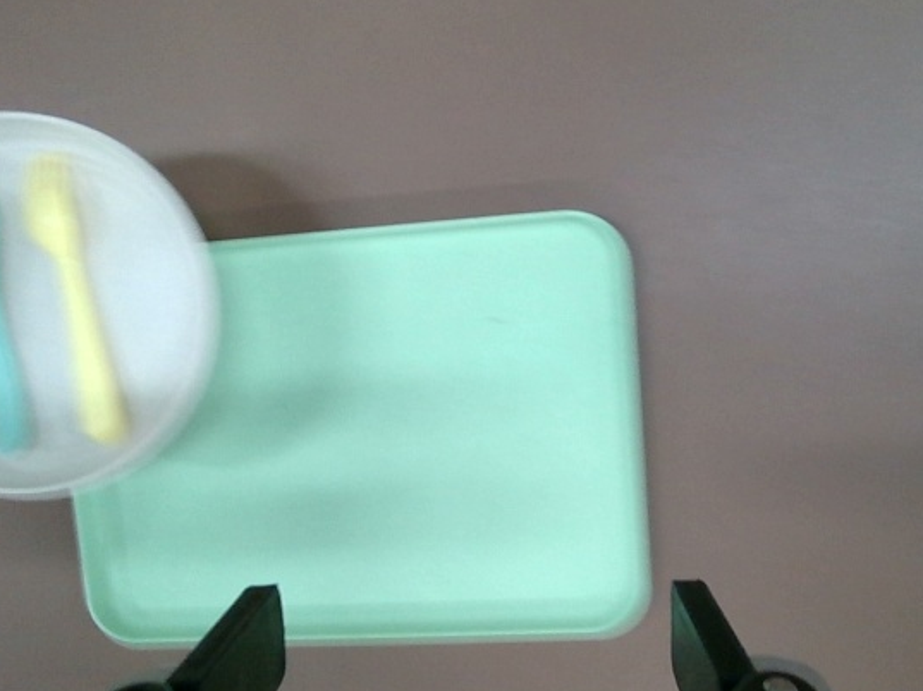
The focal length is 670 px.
Q: is the tray at (415,437) on the gripper's right side
A: no
Q: Give the lateral move that would center the gripper on the plate at (131,308). A rough figure will do.
A: 0.22 metres left
